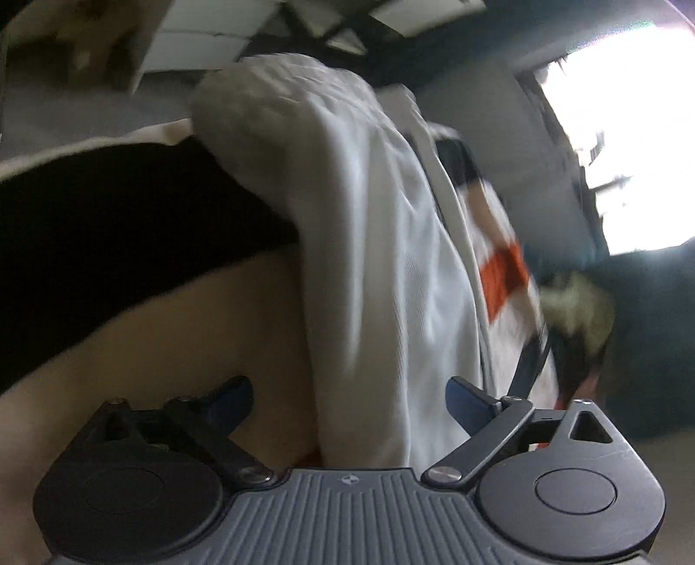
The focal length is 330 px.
Which is closer to the camera if you compare the spot at pixel x=601, y=332 and the spot at pixel x=160, y=395?
[A] the spot at pixel x=160, y=395
[B] the spot at pixel x=601, y=332
Answer: A
camera to the spot at pixel x=560, y=323 distance pls
[A] 55 centimetres
[B] 117 centimetres
Answer: B
I want to know how far the spot at pixel x=613, y=254 is from the spot at pixel x=601, y=332.
[A] 19 centimetres
[B] 9 centimetres
[C] 39 centimetres
[D] 79 centimetres
Answer: C
For this image, determine the depth of the spot at pixel x=567, y=360.
[A] 185 centimetres
[B] 117 centimetres
Answer: B
What's the spatial distance between the spot at pixel x=617, y=212 and the spot at pixel x=567, y=360?
[A] 50 centimetres
[B] 89 centimetres
Answer: B
